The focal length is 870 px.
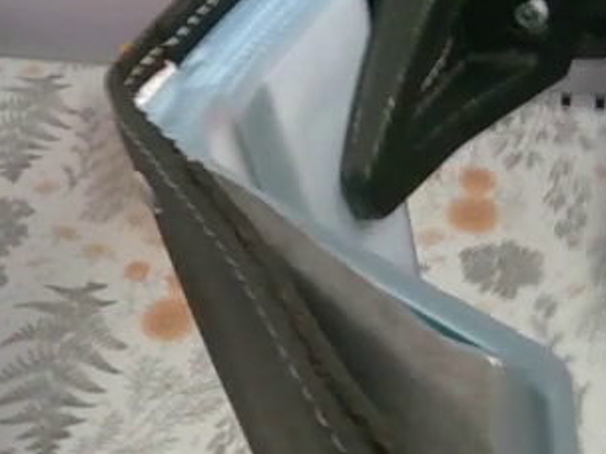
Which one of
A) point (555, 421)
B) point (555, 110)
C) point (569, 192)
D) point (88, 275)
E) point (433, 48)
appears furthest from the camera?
point (555, 110)

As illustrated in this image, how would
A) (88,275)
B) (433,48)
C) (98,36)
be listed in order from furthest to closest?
(98,36) → (88,275) → (433,48)

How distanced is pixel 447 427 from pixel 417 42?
97 mm

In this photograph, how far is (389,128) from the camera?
6.42 inches

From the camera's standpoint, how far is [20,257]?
0.68 metres

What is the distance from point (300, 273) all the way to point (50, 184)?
2.239 ft

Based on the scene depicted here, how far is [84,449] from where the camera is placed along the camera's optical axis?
55.3cm

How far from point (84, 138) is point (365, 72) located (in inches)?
25.68

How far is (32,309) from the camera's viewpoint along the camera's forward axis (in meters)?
0.64

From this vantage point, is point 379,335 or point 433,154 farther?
point 433,154

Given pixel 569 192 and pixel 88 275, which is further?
pixel 569 192

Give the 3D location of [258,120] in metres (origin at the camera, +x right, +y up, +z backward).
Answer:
(-0.007, 0.016, -0.134)

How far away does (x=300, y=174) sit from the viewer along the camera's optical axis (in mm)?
147

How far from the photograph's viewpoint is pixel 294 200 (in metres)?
0.14

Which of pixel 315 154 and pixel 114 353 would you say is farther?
pixel 114 353

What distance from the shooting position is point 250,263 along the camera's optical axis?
94 mm

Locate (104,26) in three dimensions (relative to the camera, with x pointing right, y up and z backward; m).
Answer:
(-0.209, 0.209, -0.916)

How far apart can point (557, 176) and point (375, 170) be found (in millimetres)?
589

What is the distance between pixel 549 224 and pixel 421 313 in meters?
0.62

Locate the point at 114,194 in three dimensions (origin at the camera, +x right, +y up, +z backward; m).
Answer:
(-0.159, 0.027, -0.726)

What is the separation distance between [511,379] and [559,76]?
0.479 feet

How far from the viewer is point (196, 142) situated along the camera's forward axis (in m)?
0.12

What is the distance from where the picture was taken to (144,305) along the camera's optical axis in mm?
637
